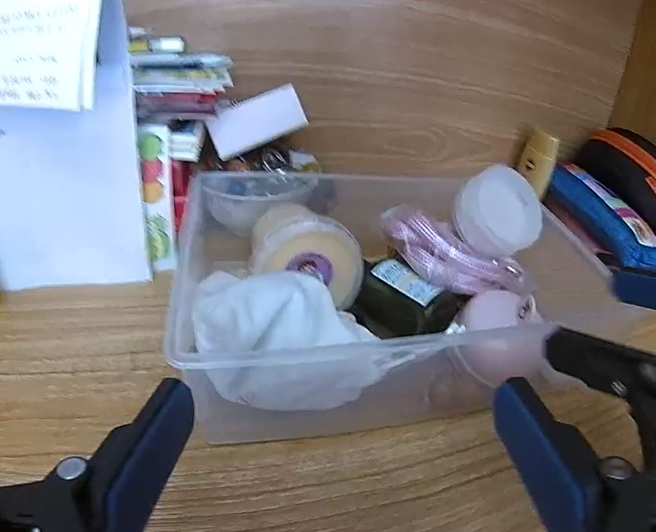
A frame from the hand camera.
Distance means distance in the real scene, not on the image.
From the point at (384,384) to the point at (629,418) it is eight inches.
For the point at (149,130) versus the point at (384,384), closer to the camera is the point at (384,384).
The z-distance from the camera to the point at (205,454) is seven inches.
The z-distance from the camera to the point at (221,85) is nine inches.
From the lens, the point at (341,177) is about eleven inches away.
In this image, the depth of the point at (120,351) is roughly nine inches.
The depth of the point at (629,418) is nine inches.
